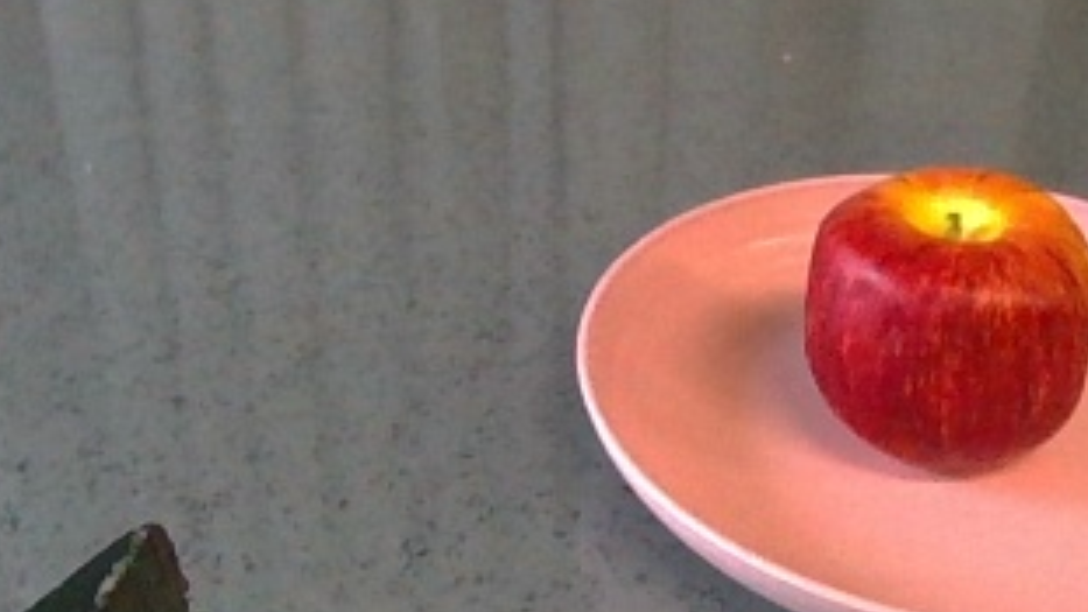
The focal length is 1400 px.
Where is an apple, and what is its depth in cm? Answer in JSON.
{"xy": [953, 274], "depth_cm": 30.6}
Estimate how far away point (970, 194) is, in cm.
33.5
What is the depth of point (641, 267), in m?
0.384
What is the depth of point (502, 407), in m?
0.370
